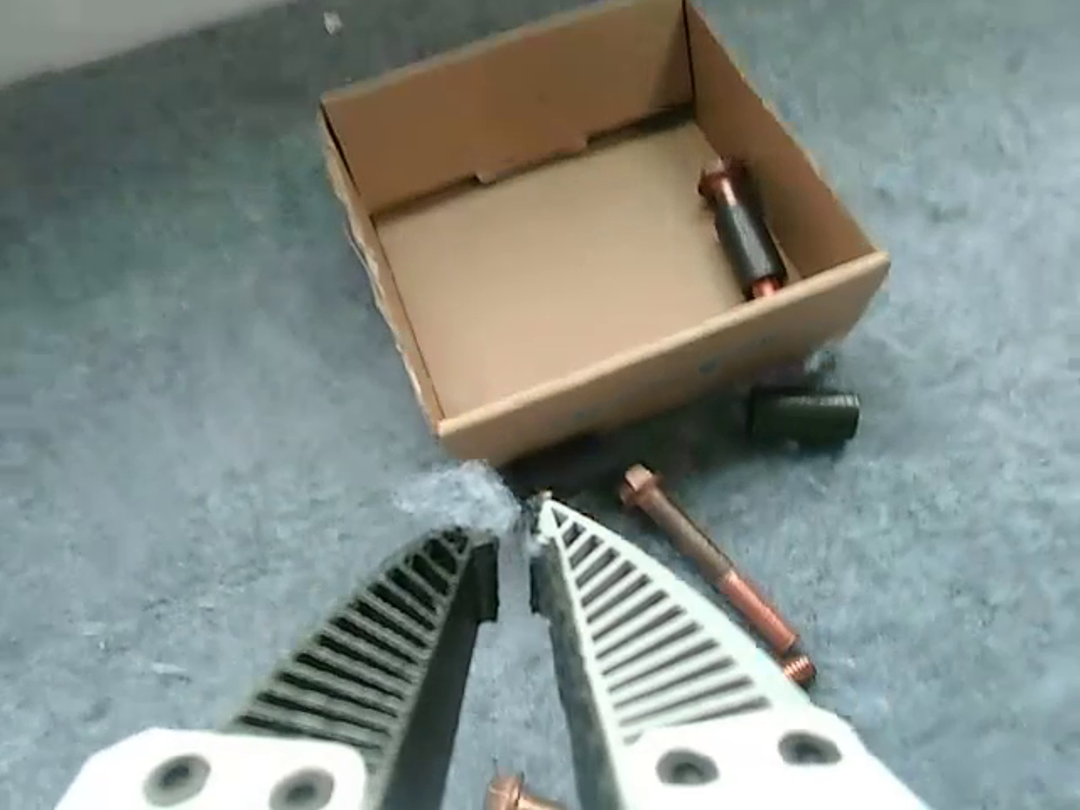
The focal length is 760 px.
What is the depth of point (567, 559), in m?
0.115
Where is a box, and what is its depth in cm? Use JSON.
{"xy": [658, 361], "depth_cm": 23.3}
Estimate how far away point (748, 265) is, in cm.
28.1
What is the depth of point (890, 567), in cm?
24.6
